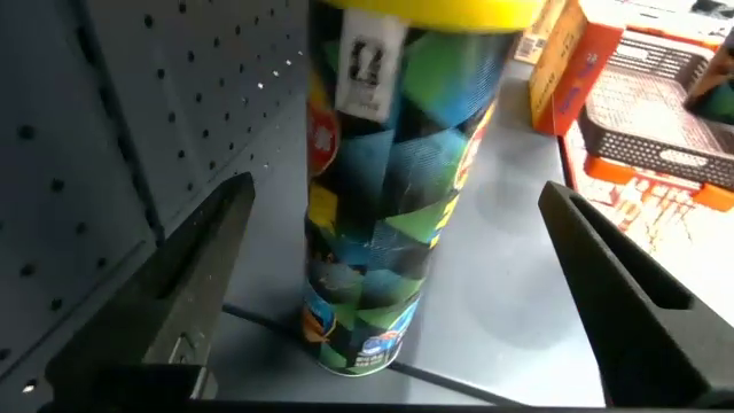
> Of the two, point column 508, row 116 and the can near column 389, row 196, which is closest to the camera?
Closer: the can near column 389, row 196
> How far is point column 142, row 44 to point column 61, row 173? No need to be exact.
Roughly 65 millimetres in a straight line.
> If you stretched a string from point column 508, row 116 straight to the can near column 389, row 196, how long would it be? No need to be exact.
They're about 436 millimetres apart.
> Estimate the distance that separates point column 154, row 359 and point column 336, row 102. No need to be exact.
85 millimetres
> Point column 154, row 359 — depth? No need to be exact.
Point column 154, row 359 sits about 69 millimetres away.
> how far apart point column 189, row 235 and point column 592, row 324
No need to be exact.
Somewhere around 103 millimetres.
> Which one is deeper in the image, point column 336, row 102 or point column 142, row 44?
Point column 142, row 44 is further.
